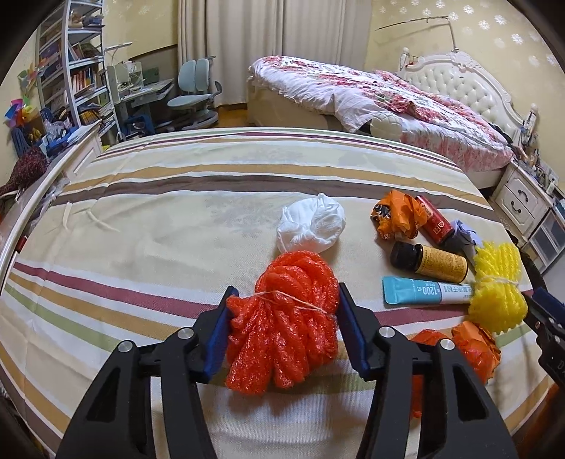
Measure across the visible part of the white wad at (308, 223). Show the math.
Real size: about 4.6 cm
Opposite edges: (278, 223), (345, 223)
Apparent size = 345 - 278 = 67 px
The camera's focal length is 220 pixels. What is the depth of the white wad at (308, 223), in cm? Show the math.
Distance = focal length * real size / apparent size = 220 * 4.6 / 67 = 15.1 cm
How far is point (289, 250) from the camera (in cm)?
14.1
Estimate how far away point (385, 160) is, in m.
0.28
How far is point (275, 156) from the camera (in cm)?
26.8
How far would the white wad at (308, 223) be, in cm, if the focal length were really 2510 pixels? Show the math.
Distance = focal length * real size / apparent size = 2510 * 4.6 / 67 = 172.3 cm
